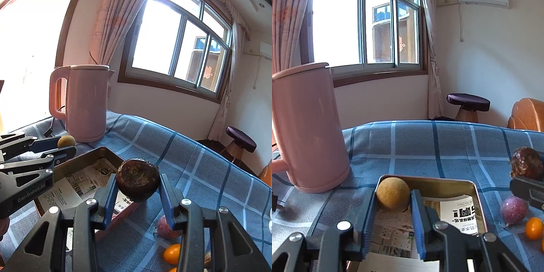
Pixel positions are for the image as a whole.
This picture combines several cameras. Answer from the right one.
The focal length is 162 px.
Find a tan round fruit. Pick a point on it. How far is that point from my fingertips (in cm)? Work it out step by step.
Where the fingertips would meet: pixel (392, 196), depth ≈ 13.1 cm
Tan round fruit: pixel (392, 192), depth ≈ 10.8 cm
Forward = object depth - fingertip depth = 10.8 - 13.1 = -2.3 cm
Right of the fingertips ≈ 0.0 cm
Down from the fingertips ≈ -0.9 cm
Distance = √(forward² + right² + down²) = √((-2.3)² + 0.0² + (-0.9)²) = 2.5 cm
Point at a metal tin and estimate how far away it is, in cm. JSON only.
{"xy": [474, 187], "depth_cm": 21.7}
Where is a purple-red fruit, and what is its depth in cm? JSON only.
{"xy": [514, 210], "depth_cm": 17.6}
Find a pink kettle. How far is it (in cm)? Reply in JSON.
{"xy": [305, 129], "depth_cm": 23.2}
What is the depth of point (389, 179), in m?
0.118
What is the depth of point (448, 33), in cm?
187.0
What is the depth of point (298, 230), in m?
0.193
